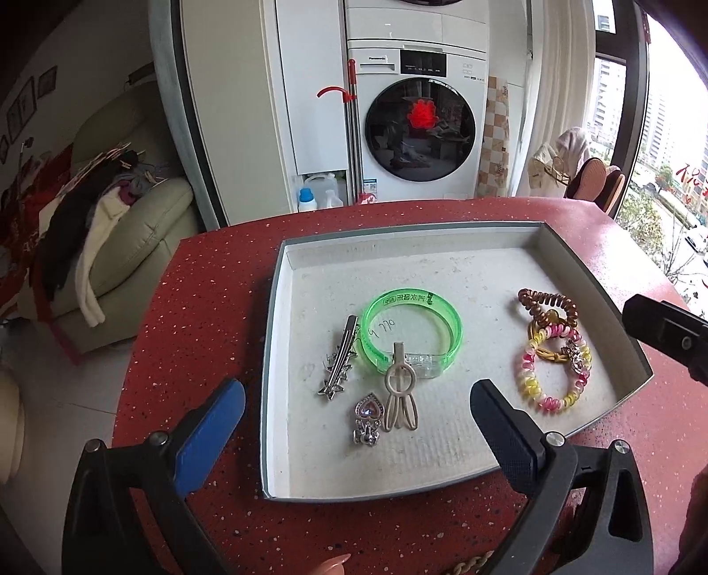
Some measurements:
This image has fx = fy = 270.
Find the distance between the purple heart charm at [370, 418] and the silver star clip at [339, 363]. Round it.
Approximately 2 in.
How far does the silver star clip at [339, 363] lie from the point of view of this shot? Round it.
Approximately 7 in.
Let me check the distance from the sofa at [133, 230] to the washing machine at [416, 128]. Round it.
Approximately 43 in.
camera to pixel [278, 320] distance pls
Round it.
Approximately 8 in.
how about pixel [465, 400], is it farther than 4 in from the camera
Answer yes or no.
Yes.
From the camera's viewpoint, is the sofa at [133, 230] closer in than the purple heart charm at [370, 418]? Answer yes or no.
No.
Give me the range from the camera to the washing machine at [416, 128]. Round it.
Approximately 38 in.
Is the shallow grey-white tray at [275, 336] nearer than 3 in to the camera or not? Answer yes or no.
No.
